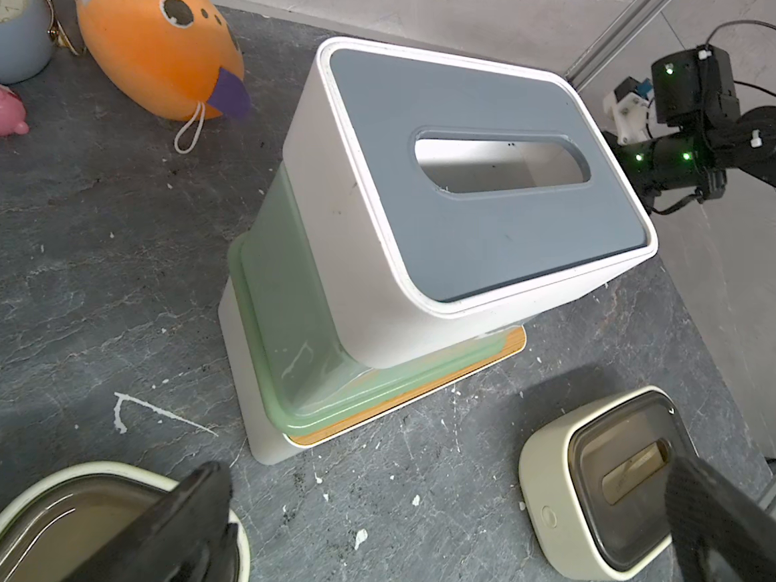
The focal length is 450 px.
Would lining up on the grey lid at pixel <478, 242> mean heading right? yes
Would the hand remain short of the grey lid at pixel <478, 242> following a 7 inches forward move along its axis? no
